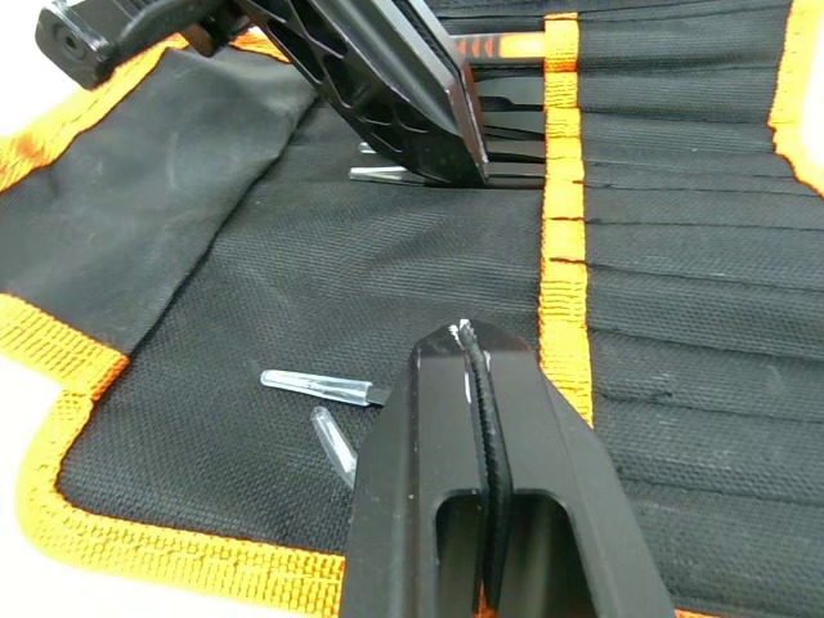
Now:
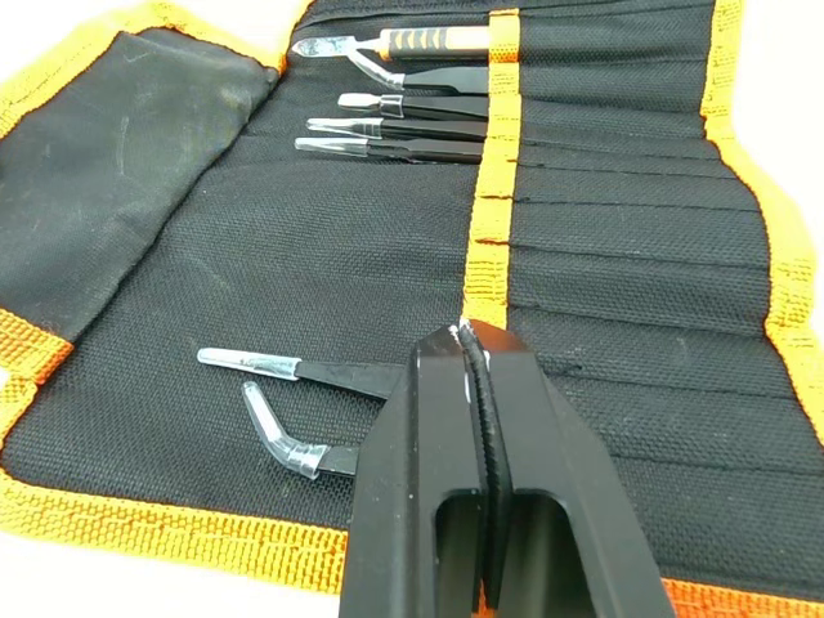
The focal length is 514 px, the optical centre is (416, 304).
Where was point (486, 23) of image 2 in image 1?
[541, 29]
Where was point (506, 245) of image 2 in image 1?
[582, 264]
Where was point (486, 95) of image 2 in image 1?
[541, 108]
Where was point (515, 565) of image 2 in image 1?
on the gripper
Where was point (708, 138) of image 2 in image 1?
[778, 152]
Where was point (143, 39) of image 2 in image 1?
[189, 53]
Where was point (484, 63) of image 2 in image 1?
[539, 72]
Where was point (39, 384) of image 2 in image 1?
[94, 400]
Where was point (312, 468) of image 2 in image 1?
hidden
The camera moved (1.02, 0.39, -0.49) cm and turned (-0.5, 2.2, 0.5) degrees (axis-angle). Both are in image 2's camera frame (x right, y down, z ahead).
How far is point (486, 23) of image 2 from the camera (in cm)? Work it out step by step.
Same point in image 1: (541, 29)
Lens distortion: small
Corrected for the turn = (541, 29) rotated by (0.5, -2.2, -0.5) degrees = (518, 25)
Disparity in x = 518 - 486 = 32 px
Pixels from centre = 518 - 416 = 102 px
Depth = (focal length · move right - pixels from centre · move ahead) / disparity = (514 · 1.02 - 102 · (-0.49)) / 32 = (524.28 - (-49.98)) / 32 = 574.26 / 32 = 17.9 cm
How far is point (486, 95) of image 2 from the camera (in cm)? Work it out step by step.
Same point in image 1: (541, 108)
Lens distortion: small
Corrected for the turn = (541, 108) rotated by (0.5, -2.2, -0.5) degrees = (519, 104)
Disparity in x = 519 - 486 = 33 px
Pixels from centre = 519 - 416 = 103 px
Depth = (focal length · move right - pixels from centre · move ahead) / disparity = (514 · 1.02 - 103 · (-0.49)) / 33 = (524.28 - (-50.47)) / 33 = 574.75 / 33 = 17.4 cm
